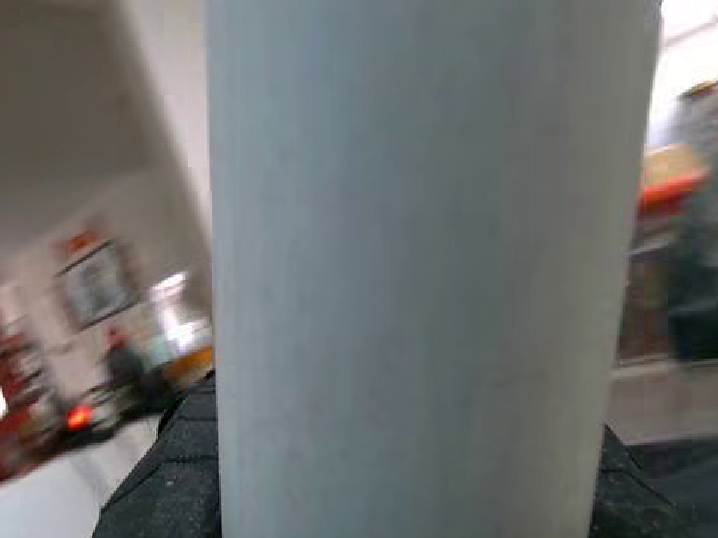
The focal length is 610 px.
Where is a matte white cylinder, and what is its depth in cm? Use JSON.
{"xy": [430, 111], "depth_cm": 4.7}
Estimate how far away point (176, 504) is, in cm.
6.4
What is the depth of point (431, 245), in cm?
4.9
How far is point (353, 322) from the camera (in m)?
0.051
